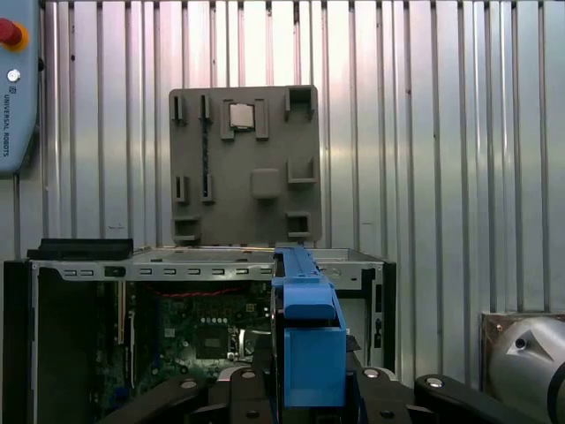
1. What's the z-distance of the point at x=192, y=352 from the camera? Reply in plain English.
Around 474 millimeters.
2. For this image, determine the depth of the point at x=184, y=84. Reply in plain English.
Its depth is about 499 millimeters.
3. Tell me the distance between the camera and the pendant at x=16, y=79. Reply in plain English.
Depth: 450 millimeters.
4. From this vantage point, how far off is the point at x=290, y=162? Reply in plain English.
Somewhere near 478 millimeters.
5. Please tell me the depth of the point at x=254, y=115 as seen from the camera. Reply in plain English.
485 millimeters.
